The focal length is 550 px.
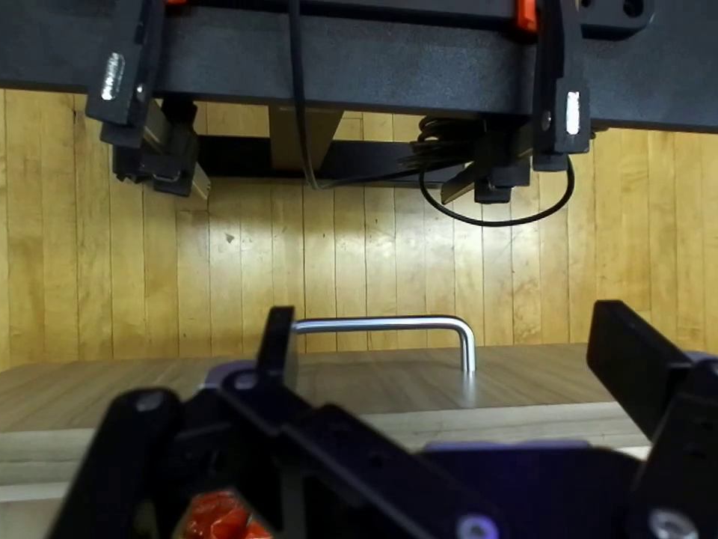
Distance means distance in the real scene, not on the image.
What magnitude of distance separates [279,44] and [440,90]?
90 millimetres

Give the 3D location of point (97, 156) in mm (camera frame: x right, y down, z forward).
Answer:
(-459, -198, 947)

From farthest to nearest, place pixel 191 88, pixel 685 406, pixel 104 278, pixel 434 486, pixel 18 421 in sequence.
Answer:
pixel 104 278 > pixel 191 88 > pixel 18 421 > pixel 685 406 > pixel 434 486

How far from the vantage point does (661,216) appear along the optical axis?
1.132 meters

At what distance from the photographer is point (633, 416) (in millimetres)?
141

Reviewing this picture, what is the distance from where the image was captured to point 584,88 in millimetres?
261

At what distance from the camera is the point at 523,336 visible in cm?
106.4

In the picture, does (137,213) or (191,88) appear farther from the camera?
(137,213)

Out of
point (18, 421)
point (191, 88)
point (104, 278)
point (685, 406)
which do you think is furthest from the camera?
point (104, 278)

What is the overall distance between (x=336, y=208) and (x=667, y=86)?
28.60 inches

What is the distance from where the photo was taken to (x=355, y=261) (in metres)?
1.013

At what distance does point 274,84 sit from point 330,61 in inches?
1.28

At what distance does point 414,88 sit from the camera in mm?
299

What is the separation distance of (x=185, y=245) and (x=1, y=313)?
320mm

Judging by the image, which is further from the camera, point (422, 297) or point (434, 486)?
point (422, 297)

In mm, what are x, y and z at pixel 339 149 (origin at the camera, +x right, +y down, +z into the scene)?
(-33, -205, 933)

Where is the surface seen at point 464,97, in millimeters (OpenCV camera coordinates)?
(57, -94, 303)

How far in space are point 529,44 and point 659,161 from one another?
98.3cm

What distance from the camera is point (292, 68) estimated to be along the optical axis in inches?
11.18

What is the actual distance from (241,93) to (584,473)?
0.253 m

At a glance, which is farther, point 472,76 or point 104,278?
point 104,278

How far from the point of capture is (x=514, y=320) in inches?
41.85

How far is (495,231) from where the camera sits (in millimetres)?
1068
